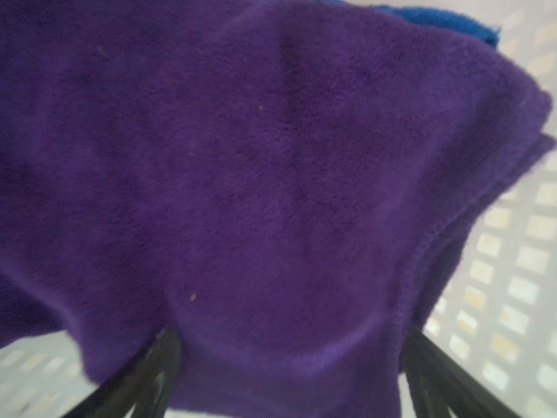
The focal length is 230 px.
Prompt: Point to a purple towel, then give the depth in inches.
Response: (252,181), 3in

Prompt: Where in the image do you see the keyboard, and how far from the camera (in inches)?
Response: not in frame

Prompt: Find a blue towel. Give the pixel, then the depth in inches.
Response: (433,18), 3in

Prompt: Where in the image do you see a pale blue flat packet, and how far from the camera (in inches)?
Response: not in frame

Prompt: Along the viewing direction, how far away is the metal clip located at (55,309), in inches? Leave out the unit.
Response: no metal clip in view

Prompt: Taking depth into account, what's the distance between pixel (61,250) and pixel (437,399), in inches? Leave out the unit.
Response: 5

